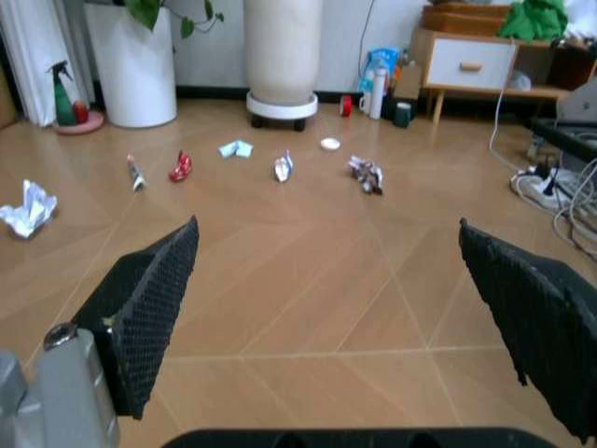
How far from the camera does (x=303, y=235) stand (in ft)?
3.080

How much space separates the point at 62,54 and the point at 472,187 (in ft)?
6.400

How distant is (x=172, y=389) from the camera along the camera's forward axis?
1.831ft

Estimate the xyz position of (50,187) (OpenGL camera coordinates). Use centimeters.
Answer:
(-88.0, 10.4, -106.7)

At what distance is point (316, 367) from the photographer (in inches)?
23.97

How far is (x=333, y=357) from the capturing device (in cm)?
62.8

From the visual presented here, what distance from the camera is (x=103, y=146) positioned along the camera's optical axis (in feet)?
4.437

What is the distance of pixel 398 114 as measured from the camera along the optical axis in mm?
1743

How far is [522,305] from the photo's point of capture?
0.298ft

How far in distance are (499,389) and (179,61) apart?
204.8 centimetres

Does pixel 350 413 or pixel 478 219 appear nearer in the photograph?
pixel 350 413

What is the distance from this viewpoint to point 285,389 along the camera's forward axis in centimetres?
57.0

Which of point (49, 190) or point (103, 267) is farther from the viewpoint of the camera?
point (49, 190)

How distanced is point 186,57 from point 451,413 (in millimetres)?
2000

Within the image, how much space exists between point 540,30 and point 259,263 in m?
2.007

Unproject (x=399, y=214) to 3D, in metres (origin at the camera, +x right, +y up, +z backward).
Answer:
(0.372, 0.030, -1.056)

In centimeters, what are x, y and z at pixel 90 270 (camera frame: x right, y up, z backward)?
(-53.2, -8.7, -77.4)

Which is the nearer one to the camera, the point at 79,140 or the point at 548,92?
the point at 79,140

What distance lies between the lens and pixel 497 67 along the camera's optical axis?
1.723 meters

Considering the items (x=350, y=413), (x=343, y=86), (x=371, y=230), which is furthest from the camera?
(x=343, y=86)

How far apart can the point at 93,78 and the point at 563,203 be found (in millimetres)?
2410

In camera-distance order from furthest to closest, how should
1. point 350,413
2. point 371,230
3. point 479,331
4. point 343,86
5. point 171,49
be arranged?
point 343,86
point 171,49
point 371,230
point 479,331
point 350,413

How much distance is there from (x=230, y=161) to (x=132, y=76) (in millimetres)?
617
